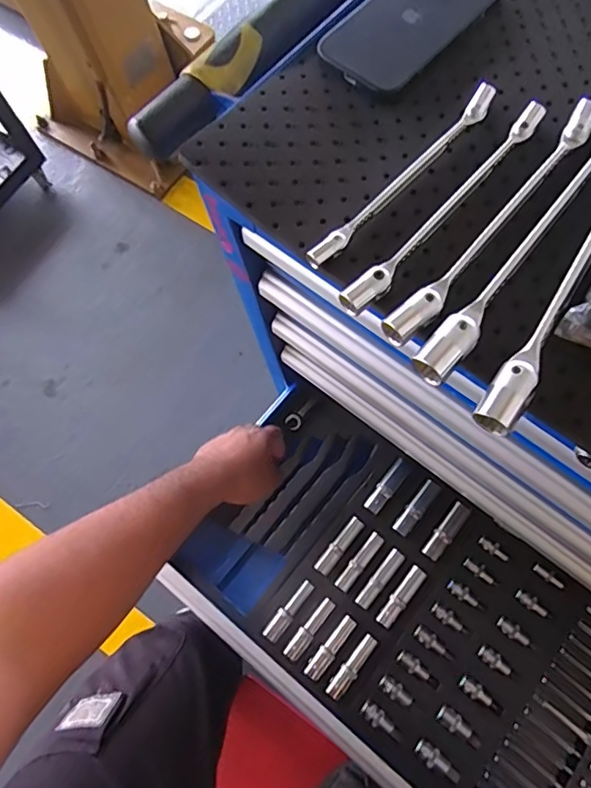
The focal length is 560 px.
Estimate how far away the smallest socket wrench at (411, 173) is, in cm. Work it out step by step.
Edges: (312, 266), (495, 89)
Physical size parallel to the image plane ≈ 17.0 cm
Size in pixels = √((495 − 312)² + (266 − 89)²) = 255 px
Distance from the camera = focal length × physical size / size in pixels = 560 × 17.0 / 255 = 37.3 cm
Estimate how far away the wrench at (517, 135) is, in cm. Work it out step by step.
Edges: (544, 109), (345, 310)
Physical size parallel to the image plane ≈ 18.5 cm
Size in pixels = √((544 − 345)² + (310 − 109)²) = 283 px
Distance from the camera = focal length × physical size / size in pixels = 560 × 18.5 / 283 = 36.6 cm
